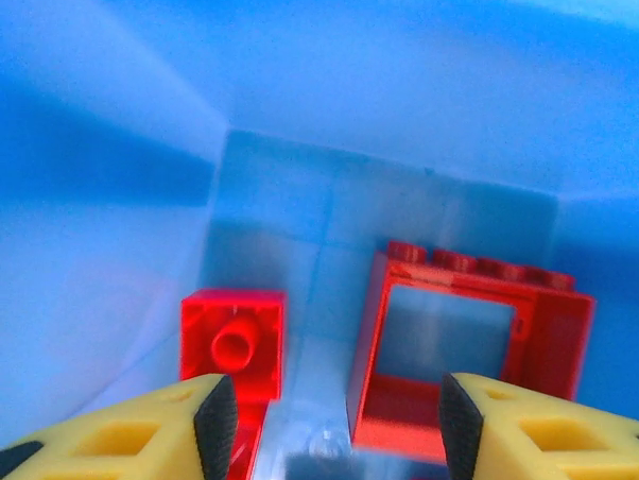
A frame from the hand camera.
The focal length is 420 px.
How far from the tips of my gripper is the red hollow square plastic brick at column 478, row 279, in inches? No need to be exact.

I'd put it at 2 inches.

